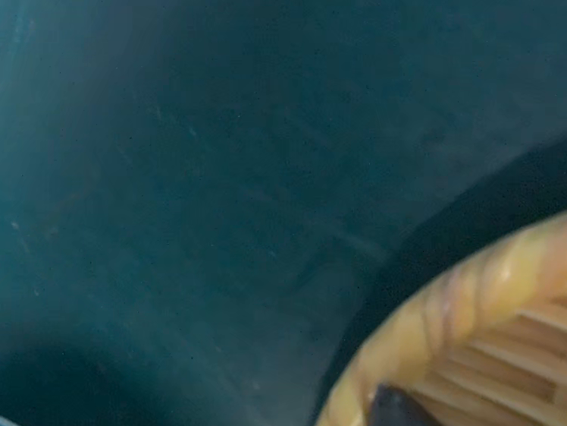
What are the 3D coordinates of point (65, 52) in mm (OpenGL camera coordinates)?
(-62, 43, -135)

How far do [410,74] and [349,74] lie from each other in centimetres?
1.1

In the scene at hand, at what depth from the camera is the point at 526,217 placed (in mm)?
111

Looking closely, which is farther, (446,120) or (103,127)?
(103,127)

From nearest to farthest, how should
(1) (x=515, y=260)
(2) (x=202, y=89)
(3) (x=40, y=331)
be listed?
(1) (x=515, y=260), (2) (x=202, y=89), (3) (x=40, y=331)

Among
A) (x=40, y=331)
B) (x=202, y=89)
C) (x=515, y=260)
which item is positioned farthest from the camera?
(x=40, y=331)

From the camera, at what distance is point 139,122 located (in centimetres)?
13.1

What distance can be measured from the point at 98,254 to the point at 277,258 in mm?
51

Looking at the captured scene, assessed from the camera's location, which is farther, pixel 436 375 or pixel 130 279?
pixel 130 279

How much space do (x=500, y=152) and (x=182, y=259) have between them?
0.07 meters

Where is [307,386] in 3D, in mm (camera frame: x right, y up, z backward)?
(3, -35, -127)

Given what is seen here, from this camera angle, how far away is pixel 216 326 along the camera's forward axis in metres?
0.13

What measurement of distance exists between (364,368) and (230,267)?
0.115 ft

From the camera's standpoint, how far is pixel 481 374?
0.11 meters

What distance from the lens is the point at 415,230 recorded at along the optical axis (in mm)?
117

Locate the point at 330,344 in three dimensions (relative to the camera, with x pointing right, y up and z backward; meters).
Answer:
(0.008, -0.026, -0.125)

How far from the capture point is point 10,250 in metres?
0.15

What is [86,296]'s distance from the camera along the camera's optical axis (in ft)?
0.47

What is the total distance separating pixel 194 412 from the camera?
0.14 meters

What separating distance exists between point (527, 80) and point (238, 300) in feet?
0.23

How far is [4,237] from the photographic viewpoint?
0.15 meters

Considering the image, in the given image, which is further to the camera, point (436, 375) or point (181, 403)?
point (181, 403)

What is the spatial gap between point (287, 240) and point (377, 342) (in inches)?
1.05
